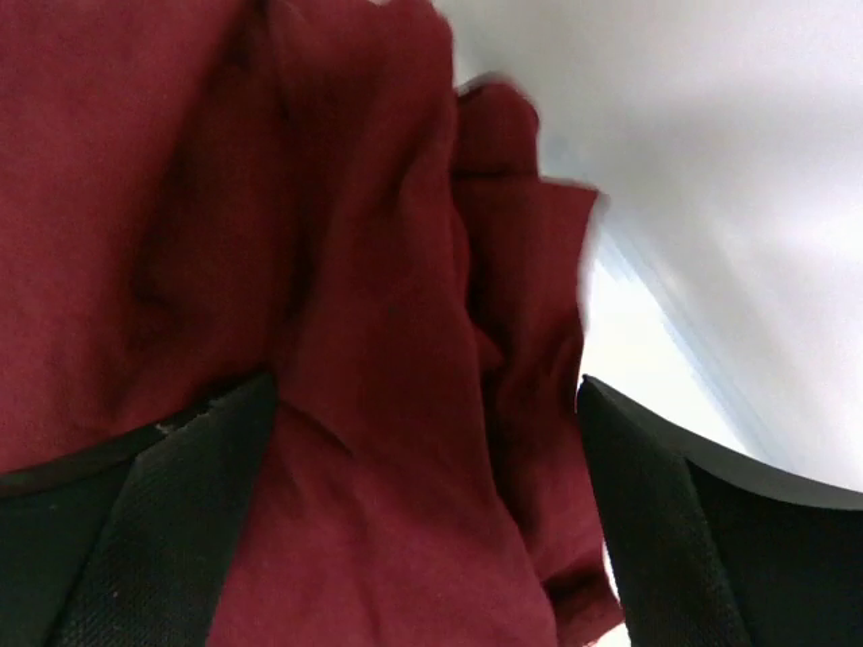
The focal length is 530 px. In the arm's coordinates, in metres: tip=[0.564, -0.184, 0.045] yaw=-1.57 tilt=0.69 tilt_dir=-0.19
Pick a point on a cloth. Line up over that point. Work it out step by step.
Cloth: pixel (247, 188)
Going straight down, the gripper lands at: (422, 387)
Error right in the picture ≈ -0.043 m
Error up in the picture ≈ 0.055 m
Picture right, in the arm's axes = (cos(yaw), sin(yaw)) = (cos(-1.57), sin(-1.57)) = (0.001, -1.000)
Picture up, in the arm's axes = (-sin(yaw), cos(yaw)) = (1.000, 0.001)
Move = error right × picture right + error up × picture up = -0.043 × (0.001, -1.000) + 0.055 × (1.000, 0.001) = (0.055, 0.043) m
Target = tip + move = (0.564, -0.184) + (0.055, 0.043) = (0.619, -0.141) m
Distance to move = √(0.055² + 0.043²) = 0.070 m
Lined up to begin with (within 0.02 m)? 0.070 ≥ 0.02, so no
